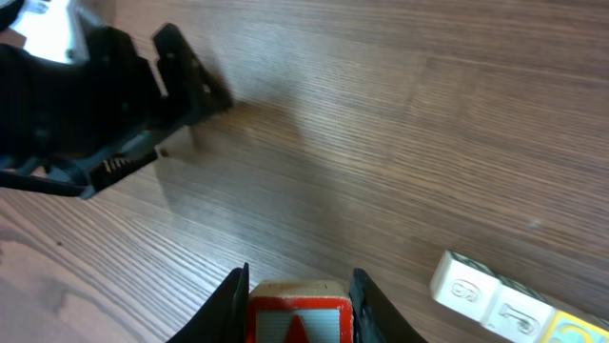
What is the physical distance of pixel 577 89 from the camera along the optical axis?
0.199 metres

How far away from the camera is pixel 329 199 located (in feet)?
0.821

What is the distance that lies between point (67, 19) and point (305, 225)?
218 mm

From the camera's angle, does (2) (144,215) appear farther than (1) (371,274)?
Yes

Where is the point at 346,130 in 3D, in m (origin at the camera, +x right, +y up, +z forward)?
(0.036, 0.032, 0.247)

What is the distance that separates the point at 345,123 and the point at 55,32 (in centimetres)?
20.7

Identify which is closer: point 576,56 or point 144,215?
point 576,56

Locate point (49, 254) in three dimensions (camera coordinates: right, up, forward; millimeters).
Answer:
(-294, -98, 356)

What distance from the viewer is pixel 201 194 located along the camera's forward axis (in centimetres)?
28.9

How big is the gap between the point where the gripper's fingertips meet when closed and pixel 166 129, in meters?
0.138

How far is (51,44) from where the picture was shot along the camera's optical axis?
0.655 ft

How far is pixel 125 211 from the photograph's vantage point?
319mm

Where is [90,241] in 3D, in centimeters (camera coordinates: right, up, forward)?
(-23.1, -7.8, 33.5)

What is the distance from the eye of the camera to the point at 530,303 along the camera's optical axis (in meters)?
0.181

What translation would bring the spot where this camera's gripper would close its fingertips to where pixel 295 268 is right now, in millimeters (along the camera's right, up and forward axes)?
(-5, -47, 164)

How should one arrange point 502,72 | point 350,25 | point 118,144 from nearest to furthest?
1. point 118,144
2. point 502,72
3. point 350,25

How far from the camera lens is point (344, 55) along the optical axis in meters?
0.248

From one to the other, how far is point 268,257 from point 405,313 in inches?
4.62

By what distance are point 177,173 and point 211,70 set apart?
10.3 cm

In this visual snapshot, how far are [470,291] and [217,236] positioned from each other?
20.5 centimetres

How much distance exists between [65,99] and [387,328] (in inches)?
7.23

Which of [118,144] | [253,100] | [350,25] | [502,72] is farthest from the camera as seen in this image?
[253,100]

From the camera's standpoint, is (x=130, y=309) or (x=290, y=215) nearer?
(x=290, y=215)

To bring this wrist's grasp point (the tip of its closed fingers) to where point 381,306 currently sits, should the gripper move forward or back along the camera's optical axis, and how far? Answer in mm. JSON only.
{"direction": "back", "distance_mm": 25}

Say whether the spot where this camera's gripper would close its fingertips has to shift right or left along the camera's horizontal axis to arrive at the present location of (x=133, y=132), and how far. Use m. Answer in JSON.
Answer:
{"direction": "left", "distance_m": 0.098}

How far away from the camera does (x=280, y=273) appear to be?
0.264m

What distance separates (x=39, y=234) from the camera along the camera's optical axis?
1.183ft
